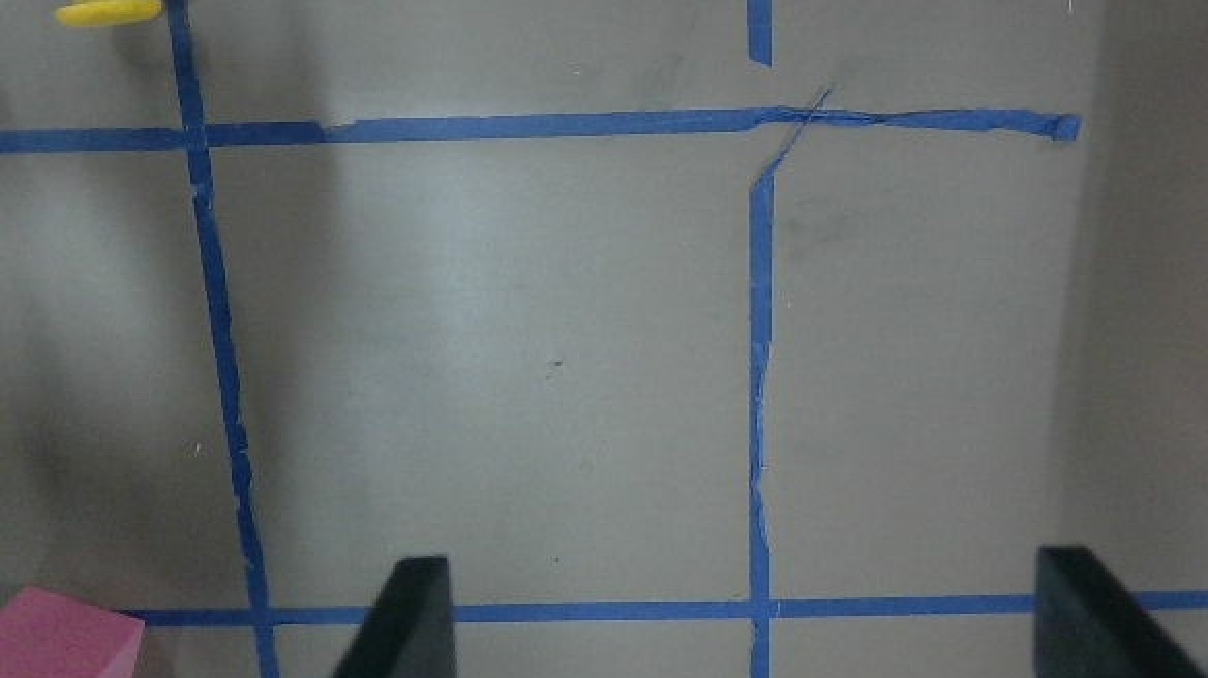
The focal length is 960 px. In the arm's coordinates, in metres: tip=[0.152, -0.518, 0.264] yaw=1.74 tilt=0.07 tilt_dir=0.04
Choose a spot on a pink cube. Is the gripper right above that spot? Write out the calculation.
Pink cube: pixel (67, 650)
Where the gripper would land: (703, 259)
Error right in the picture ≈ -0.291 m
Error up in the picture ≈ -0.170 m
Picture right, in the arm's axes = (cos(yaw), sin(yaw)) = (cos(1.74), sin(1.74)) = (-0.168, 0.986)
Picture up, in the arm's axes = (-sin(yaw), cos(yaw)) = (-0.986, -0.168)
Move = error right × picture right + error up × picture up = -0.291 × (-0.168, 0.986) + (-0.170) × (-0.986, -0.168) = (0.217, -0.258) m
Goal = tip + move = (0.152, -0.518) + (0.217, -0.258) = (0.369, -0.776) m
Length of the move = √(0.217² + (-0.258)²) = 0.337 m
Lined up (within 0.02 m)? 0.337 ≥ 0.02, so no
